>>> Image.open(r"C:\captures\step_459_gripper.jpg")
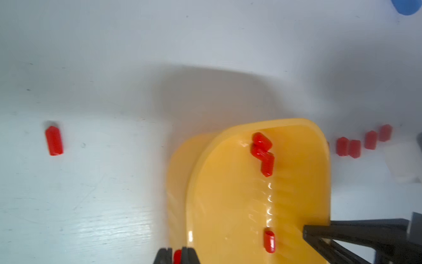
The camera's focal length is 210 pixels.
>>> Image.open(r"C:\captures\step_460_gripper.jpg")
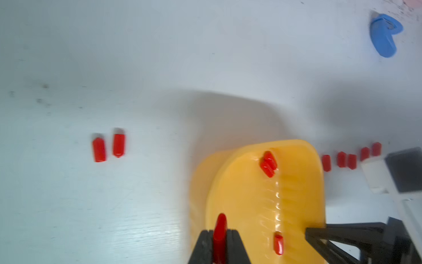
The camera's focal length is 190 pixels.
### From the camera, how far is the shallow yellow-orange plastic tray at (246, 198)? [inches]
roughly 10.1 inches

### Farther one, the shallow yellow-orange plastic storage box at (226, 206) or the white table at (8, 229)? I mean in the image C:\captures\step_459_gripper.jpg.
the shallow yellow-orange plastic storage box

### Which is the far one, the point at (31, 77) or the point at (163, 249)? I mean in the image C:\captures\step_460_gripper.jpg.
the point at (163, 249)

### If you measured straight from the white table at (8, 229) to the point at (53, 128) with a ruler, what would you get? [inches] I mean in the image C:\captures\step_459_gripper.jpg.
roughly 3.6 inches

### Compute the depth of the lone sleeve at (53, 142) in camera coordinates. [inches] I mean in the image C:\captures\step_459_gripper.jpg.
roughly 6.5 inches

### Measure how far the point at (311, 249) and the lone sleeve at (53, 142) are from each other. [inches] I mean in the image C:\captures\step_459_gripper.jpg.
roughly 11.0 inches

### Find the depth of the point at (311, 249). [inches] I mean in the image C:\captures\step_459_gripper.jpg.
roughly 9.8 inches

